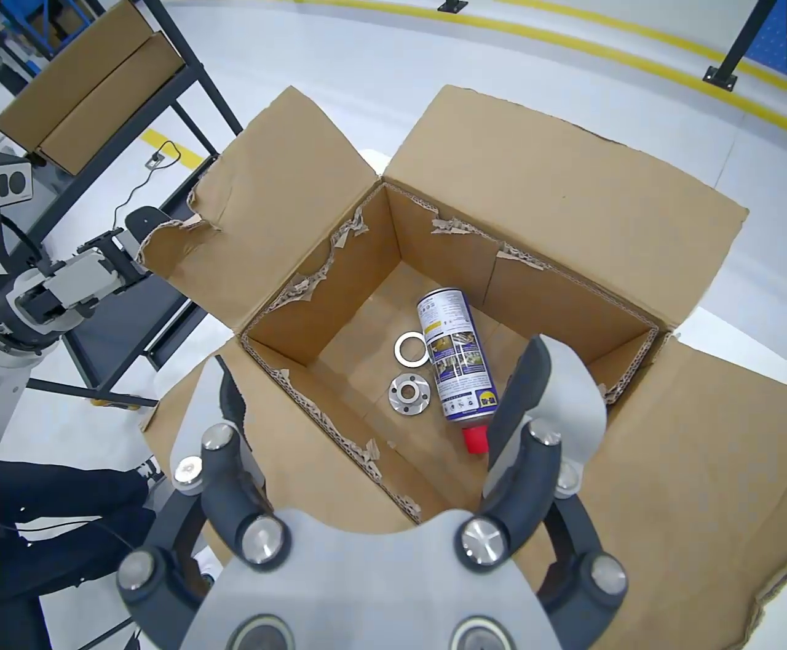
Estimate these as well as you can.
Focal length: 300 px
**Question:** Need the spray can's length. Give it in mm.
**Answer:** The object referred to as the spray can is roughly 191mm long.

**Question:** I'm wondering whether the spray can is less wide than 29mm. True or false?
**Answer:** false

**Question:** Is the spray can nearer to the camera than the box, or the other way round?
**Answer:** Between the spray can and the box, the nearer to the camera turns out to be the box.

